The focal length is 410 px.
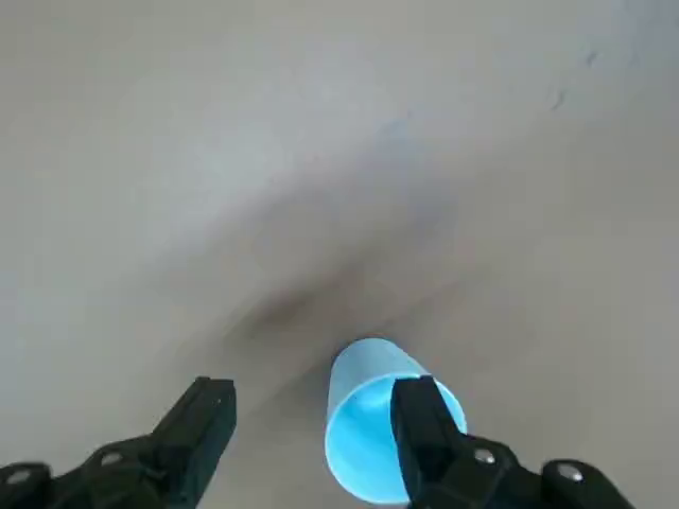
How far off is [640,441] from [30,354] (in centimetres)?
46.2

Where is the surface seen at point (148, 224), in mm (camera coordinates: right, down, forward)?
(-125, -22, 262)

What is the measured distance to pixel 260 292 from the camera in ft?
0.909

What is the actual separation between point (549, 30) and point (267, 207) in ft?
0.734

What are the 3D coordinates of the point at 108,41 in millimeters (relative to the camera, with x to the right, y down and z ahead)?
(-140, -130, 243)

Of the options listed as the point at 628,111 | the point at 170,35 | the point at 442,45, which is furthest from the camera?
the point at 628,111

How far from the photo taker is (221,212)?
26.6 cm

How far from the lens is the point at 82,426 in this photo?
0.276 metres

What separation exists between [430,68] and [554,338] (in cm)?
21.7

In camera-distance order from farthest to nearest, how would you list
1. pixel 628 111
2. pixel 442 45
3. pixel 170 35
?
pixel 628 111 → pixel 442 45 → pixel 170 35

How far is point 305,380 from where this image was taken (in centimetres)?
29.0

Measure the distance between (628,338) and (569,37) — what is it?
0.749ft

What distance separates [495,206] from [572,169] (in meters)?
0.062

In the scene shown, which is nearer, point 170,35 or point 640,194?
point 170,35

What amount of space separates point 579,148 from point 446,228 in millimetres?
112

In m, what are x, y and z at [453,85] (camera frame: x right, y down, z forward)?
(0.074, -0.116, 0.272)

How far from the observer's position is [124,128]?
0.824 feet

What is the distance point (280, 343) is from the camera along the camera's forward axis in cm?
28.4

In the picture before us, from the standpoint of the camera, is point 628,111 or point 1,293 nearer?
point 1,293

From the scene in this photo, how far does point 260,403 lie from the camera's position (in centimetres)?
28.9

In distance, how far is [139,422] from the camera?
28.0 cm

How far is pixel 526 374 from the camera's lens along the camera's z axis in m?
0.312

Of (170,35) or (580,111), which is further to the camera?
(580,111)
